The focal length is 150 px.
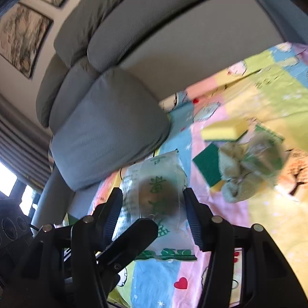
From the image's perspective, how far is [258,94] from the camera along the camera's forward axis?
288 mm

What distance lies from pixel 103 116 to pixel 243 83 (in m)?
0.477

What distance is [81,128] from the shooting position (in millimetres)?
534

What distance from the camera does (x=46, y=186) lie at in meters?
0.901

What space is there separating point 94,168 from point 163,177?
50.5 centimetres

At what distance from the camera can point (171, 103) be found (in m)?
0.541

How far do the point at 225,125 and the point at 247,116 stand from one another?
86 millimetres

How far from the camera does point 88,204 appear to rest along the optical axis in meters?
0.616

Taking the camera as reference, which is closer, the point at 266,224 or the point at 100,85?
the point at 266,224

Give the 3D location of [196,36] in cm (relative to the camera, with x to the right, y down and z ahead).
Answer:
(14.9, -40.9, 36.4)

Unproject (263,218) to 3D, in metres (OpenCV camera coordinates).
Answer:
(0.162, 0.094, 0.153)

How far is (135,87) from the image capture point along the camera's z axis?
46.4cm

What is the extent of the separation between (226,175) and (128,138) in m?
0.331

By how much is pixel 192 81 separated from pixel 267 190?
0.450 m

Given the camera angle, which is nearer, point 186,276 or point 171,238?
point 171,238

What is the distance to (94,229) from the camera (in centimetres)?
6.9

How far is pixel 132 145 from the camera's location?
46.7 cm

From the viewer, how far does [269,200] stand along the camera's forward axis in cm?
16.1

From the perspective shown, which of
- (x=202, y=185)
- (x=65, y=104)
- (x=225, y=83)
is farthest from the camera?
(x=65, y=104)

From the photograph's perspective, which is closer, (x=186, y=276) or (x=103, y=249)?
(x=103, y=249)

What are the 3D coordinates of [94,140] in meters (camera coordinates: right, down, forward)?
(-0.220, -0.049, 0.505)

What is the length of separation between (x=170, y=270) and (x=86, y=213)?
20.12 inches

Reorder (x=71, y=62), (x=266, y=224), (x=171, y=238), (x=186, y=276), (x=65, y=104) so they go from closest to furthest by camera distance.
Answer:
(x=171, y=238)
(x=266, y=224)
(x=186, y=276)
(x=71, y=62)
(x=65, y=104)
